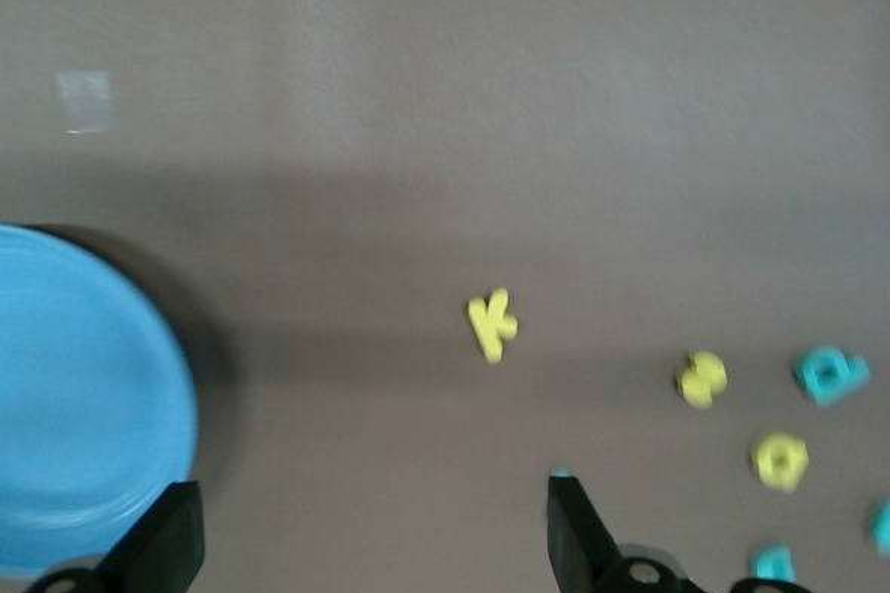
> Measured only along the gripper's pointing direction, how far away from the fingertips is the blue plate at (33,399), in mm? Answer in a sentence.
The along-axis distance from the fingertips to the blue plate at (33,399) works out to 155 mm.
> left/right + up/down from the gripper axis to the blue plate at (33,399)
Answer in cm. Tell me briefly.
You'd move 20.1 cm left and 2.4 cm down.
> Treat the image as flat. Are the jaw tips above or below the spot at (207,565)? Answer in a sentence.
The jaw tips appear above the spot at (207,565) in the image.
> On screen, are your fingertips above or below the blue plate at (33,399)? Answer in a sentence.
The fingertips appear below the blue plate at (33,399) in the image.
